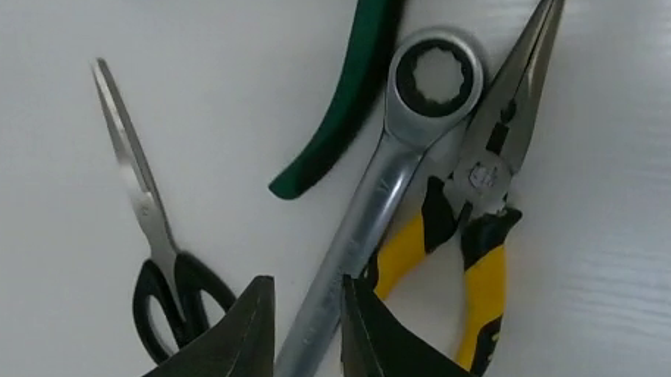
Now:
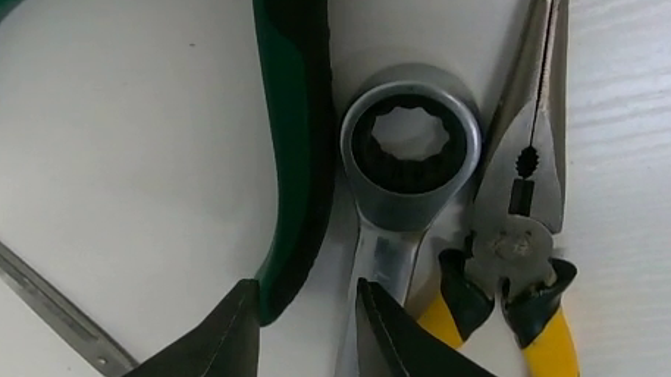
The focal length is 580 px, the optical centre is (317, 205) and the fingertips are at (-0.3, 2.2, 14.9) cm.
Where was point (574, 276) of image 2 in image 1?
[519, 219]
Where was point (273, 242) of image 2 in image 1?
[314, 137]
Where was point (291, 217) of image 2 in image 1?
[332, 119]
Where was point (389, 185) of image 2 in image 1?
[413, 106]
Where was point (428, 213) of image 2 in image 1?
[433, 134]
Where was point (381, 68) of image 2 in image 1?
[433, 23]
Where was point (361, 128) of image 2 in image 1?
[408, 58]
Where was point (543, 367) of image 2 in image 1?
[478, 294]
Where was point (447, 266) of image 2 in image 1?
[432, 184]
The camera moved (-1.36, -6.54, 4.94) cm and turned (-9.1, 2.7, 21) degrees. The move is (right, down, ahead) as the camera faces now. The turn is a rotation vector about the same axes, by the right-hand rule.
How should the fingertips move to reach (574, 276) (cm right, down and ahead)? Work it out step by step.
In image 1: (519, 219)
Lens distortion: small
Without the rotation = (519, 219) rotated by (9.1, -2.7, -21) degrees = (468, 60)
Parallax in y = 60 - 276 = -216 px
Pixels from centre = 60 - 205 = -145 px
Depth = (focal length × move down - pixels from centre × move ahead) / parallax = (580 × (-6.54) - (-145) × 4.94) / (-216) = (-3793.2 - (-716.3)) / (-216) = -3076.9 / (-216) = 14.2 cm
Right of the camera = (x - centre x) × depth / focal length = (574 - 317) × 14.2 / 580 = 6.3 cm
Down from the camera = (y - centre y) × depth / focal length = (276 - 205) × 14.2 / 580 = 1.7 cm
Offset = (right, down, depth) - fingertips = (6.3, 1.7, 14.2) - (-0.3, 2.2, 14.9) = (6.6, -0.5, -0.7) cm
Is that point where the fingertips would close? no
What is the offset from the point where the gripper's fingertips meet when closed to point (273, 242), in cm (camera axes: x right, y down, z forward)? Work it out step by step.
In image 1: (314, 137)
Lens distortion: small
Without the rotation = (314, 137) rotated by (9.1, -2.7, -21) degrees = (245, 54)
Parallax in y = 54 - 242 = -188 px
Pixels from centre = 54 - 205 = -151 px
Depth = (focal length × move down - pixels from centre × move ahead) / parallax = (580 × (-6.54) - (-151) × 4.94) / (-188) = (-3793.2 - (-745.94)) / (-188) = -3047.26 / (-188) = 16.2 cm
Right of the camera = (x - centre x) × depth / focal length = (273 - 317) × 16.2 / 580 = -1.2 cm
Down from the camera = (y - centre y) × depth / focal length = (242 - 205) × 16.2 / 580 = 1.0 cm
Offset = (right, down, depth) - fingertips = (-1.2, 1.0, 16.2) - (-0.3, 2.2, 14.9) = (-0.9, -1.2, 1.3) cm
Is that point where the fingertips would close? no
